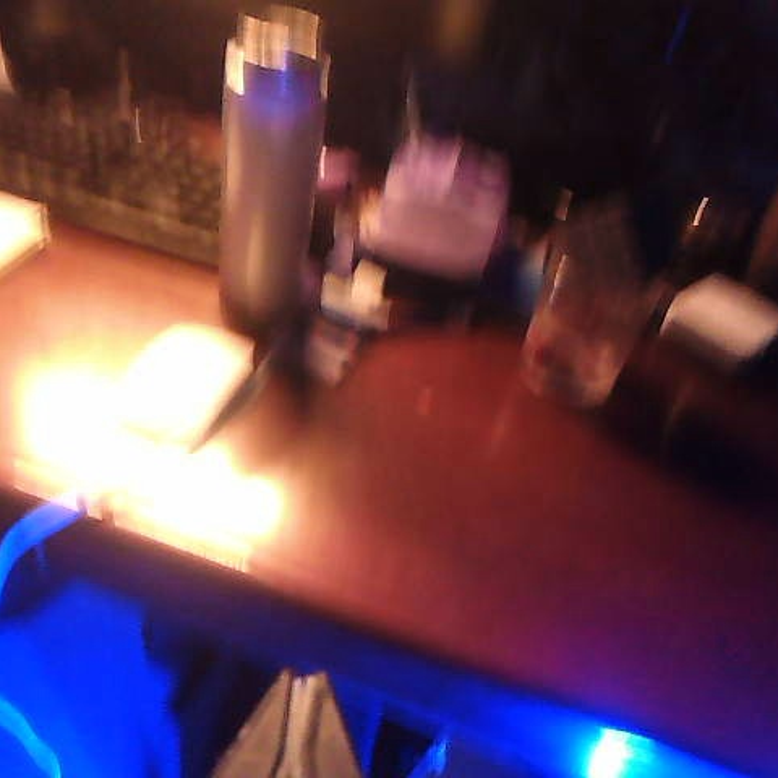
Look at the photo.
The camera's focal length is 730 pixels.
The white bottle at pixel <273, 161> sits 19 inches from the camera.
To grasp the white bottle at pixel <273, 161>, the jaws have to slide left.
